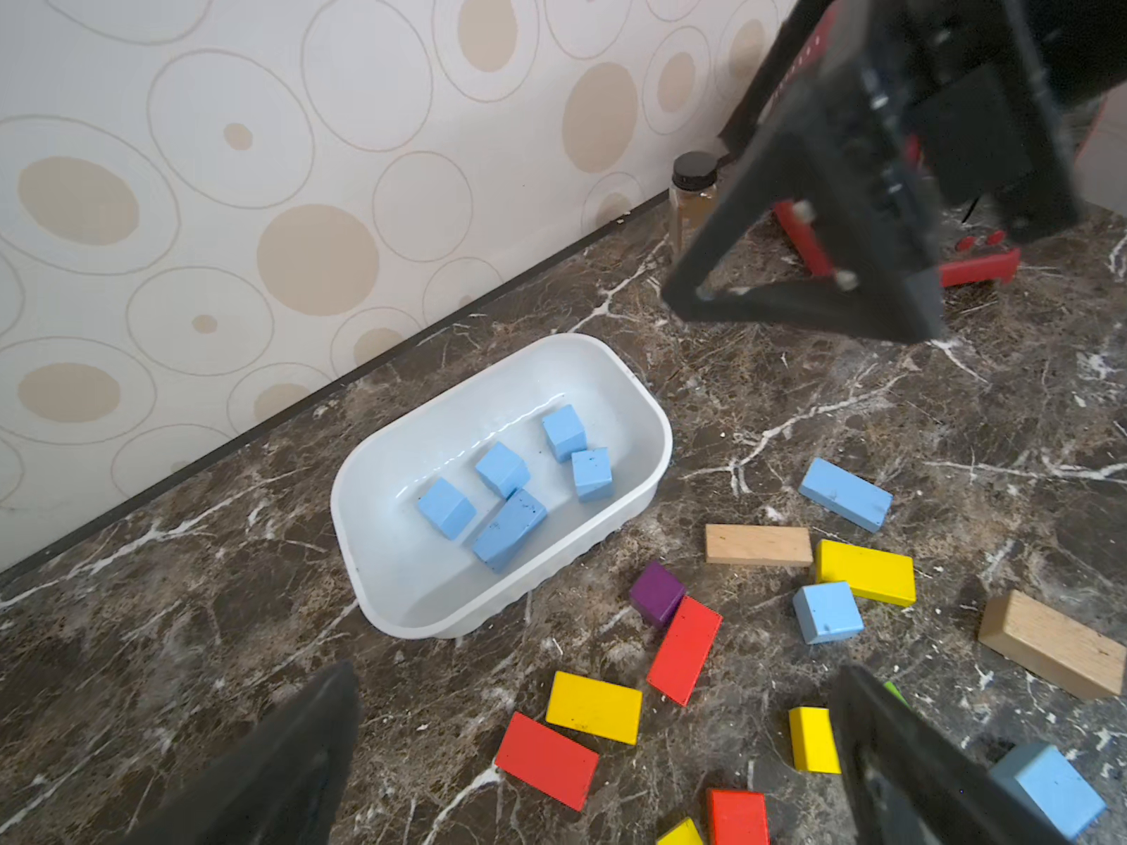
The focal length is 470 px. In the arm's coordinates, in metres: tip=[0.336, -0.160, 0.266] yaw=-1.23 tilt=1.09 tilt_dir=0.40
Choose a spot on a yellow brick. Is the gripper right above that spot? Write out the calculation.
Yellow brick: pixel (809, 720)
Spot straight below the gripper: (644, 747)
Error right in the picture ~ 0.099 m
Error up in the picture ~ 0.010 m
Picture right, in the arm's axes = (cos(yaw), sin(yaw)) = (cos(-1.23), sin(-1.23)) = (0.334, -0.942)
Picture up, in the arm's axes = (-sin(yaw), cos(yaw)) = (0.942, 0.334)
Move = error right * picture right + error up * picture up = 0.099 * (0.334, -0.942) + 0.010 * (0.942, 0.334) = (0.042, -0.090) m
Goal = tip + move = (0.336, -0.160) + (0.042, -0.090) = (0.378, -0.250) m
Length of the move = sqrt(0.042**2 + (-0.090)**2) = 0.099 m
Lined up (within 0.02 m)? 0.099 >= 0.02, so no
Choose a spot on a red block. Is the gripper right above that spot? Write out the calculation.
Red block: pixel (542, 758)
Spot straight below the gripper: (644, 747)
Error right in the picture ~ -0.064 m
Error up in the picture ~ -0.006 m
Picture right, in the arm's axes = (cos(yaw), sin(yaw)) = (cos(-1.23), sin(-1.23)) = (0.334, -0.942)
Picture up, in the arm's axes = (-sin(yaw), cos(yaw)) = (0.942, 0.334)
Move = error right * picture right + error up * picture up = -0.064 * (0.334, -0.942) + (-0.006) * (0.942, 0.334) = (-0.027, 0.058) m
Goal = tip + move = (0.336, -0.160) + (-0.027, 0.058) = (0.309, -0.102) m
Length of the move = sqrt((-0.027)**2 + 0.058**2) = 0.064 m
Lined up (within 0.02 m)? 0.064 >= 0.02, so no
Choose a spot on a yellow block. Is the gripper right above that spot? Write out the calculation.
Yellow block: pixel (880, 573)
Spot straight below the gripper: (644, 747)
Error right in the picture ~ 0.172 m
Error up in the picture ~ 0.094 m
Picture right, in the arm's axes = (cos(yaw), sin(yaw)) = (cos(-1.23), sin(-1.23)) = (0.334, -0.942)
Picture up, in the arm's axes = (-sin(yaw), cos(yaw)) = (0.942, 0.334)
Move = error right * picture right + error up * picture up = 0.172 * (0.334, -0.942) + 0.094 * (0.942, 0.334) = (0.146, -0.131) m
Goal = tip + move = (0.336, -0.160) + (0.146, -0.131) = (0.482, -0.291) m
Length of the move = sqrt(0.146**2 + (-0.131)**2) = 0.196 m
Lined up (within 0.02 m)? 0.196 >= 0.02, so no
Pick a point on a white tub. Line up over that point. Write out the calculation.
White tub: pixel (425, 588)
Spot straight below the gripper: (644, 747)
Error right in the picture ~ -0.166 m
Error up in the picture ~ 0.100 m
Picture right, in the arm's axes = (cos(yaw), sin(yaw)) = (cos(-1.23), sin(-1.23)) = (0.334, -0.942)
Picture up, in the arm's axes = (-sin(yaw), cos(yaw)) = (0.942, 0.334)
Move = error right * picture right + error up * picture up = -0.166 * (0.334, -0.942) + 0.100 * (0.942, 0.334) = (0.039, 0.190) m
Goal = tip + move = (0.336, -0.160) + (0.039, 0.190) = (0.375, 0.030) m
Length of the move = sqrt(0.039**2 + 0.190**2) = 0.194 m
Lined up before moving (within 0.02 m)? 0.194 >= 0.02, so no
